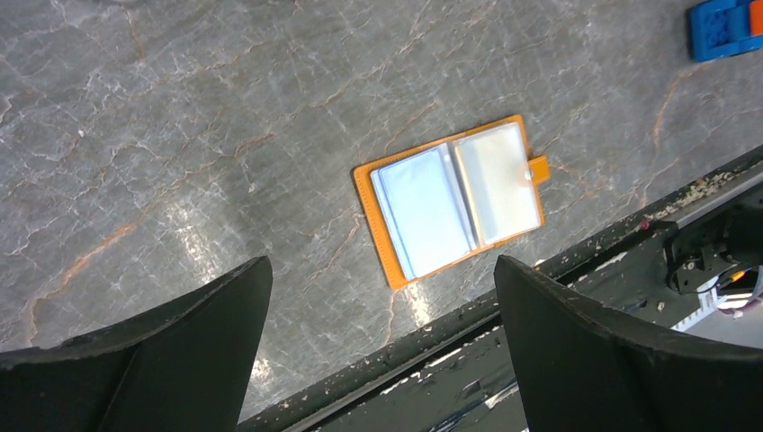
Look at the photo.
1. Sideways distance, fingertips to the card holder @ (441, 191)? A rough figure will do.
For the card holder @ (441, 191): 5 centimetres to the right.
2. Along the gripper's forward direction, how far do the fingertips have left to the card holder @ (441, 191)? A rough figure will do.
I'd say 14 centimetres.
